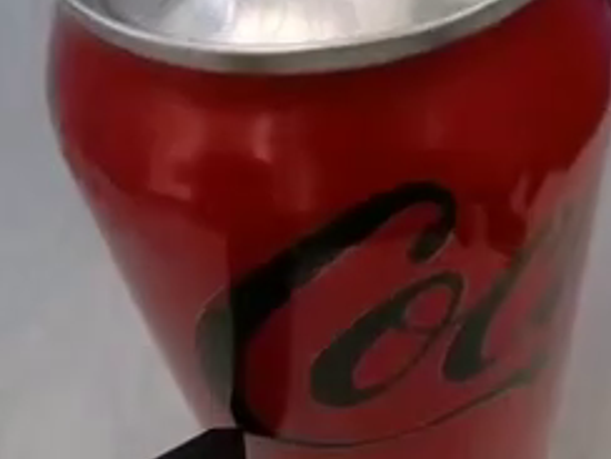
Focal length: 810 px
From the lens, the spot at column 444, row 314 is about 9.0 cm away.
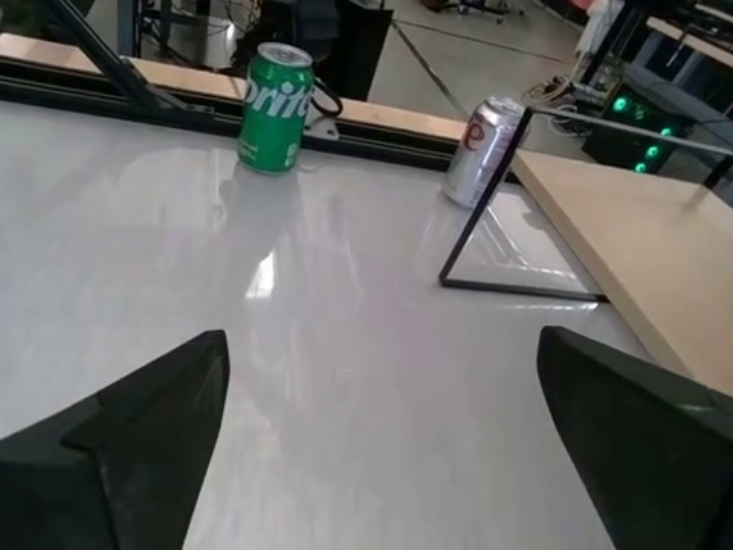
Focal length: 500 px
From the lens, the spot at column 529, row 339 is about 45.9 cm away.
